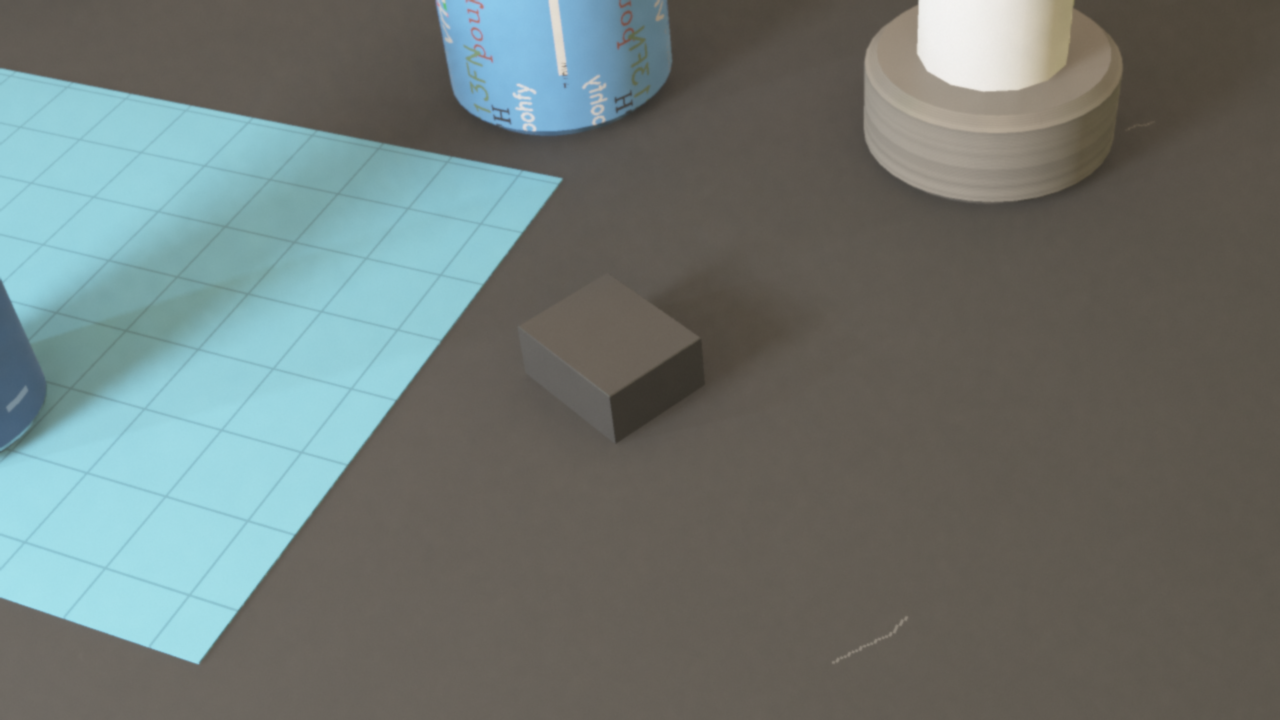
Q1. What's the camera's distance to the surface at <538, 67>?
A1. 56.6 cm

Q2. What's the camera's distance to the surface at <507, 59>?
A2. 56.6 cm

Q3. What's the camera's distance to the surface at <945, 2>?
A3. 51.6 cm

